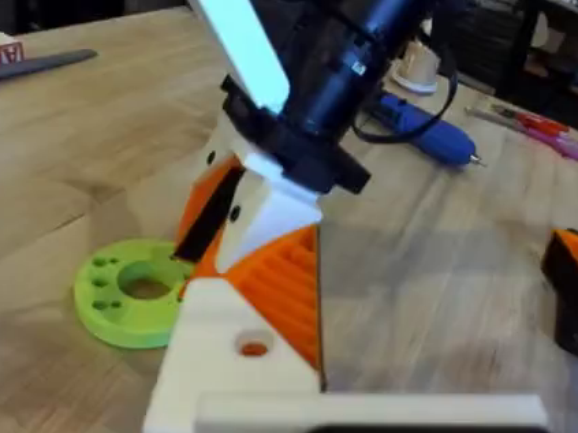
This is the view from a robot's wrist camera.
Question: What's the extra depth of the point at (548, 206) beyond the point at (554, 399)? No need to be exact. Tell me briefly.
Answer: Looks like 25 centimeters.

Question: Give me the range from the camera to the slim red-handled screwdriver at (555, 130). No need to be exact. Tell me briefly.
Answer: Looks like 79 centimeters.

Question: So which is further, the point at (146, 28) or the point at (167, 6)? Tell me briefly.
Answer: The point at (167, 6) is the farther one.

Question: Could you estimate how far the point at (79, 286) is from the camera? No need to be exact. Tell me briefly.
Answer: Roughly 33 centimeters.

Question: How far is the point at (574, 159) from me, looking through this camera? No need to be exact. Tell me briefly.
Answer: Roughly 75 centimeters from the viewpoint.

Question: please estimate depth for the point at (120, 329)
No need to be exact. Tell me briefly.
Answer: Close to 31 centimeters.

Question: Tell me the distance between the point at (79, 286) and the slim red-handled screwdriver at (555, 130). No need to be exact. Tell me briefly.
Answer: It comes to 76 centimeters.

